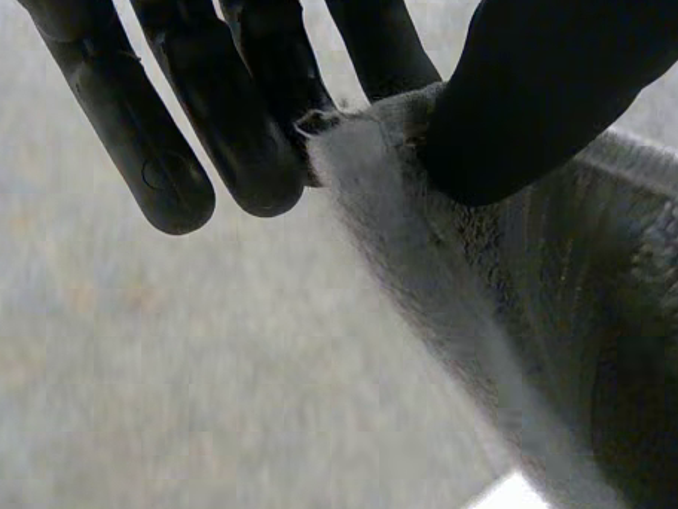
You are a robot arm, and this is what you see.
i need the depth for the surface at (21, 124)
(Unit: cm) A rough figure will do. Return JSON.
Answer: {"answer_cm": 61}
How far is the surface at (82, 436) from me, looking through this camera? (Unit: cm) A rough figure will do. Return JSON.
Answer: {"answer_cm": 60}
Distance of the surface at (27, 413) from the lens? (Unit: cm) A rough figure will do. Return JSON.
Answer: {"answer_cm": 59}
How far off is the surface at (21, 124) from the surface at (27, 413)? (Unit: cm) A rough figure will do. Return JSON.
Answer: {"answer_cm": 30}
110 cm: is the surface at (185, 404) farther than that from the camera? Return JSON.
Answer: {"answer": false}
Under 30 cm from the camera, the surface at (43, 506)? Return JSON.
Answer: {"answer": false}
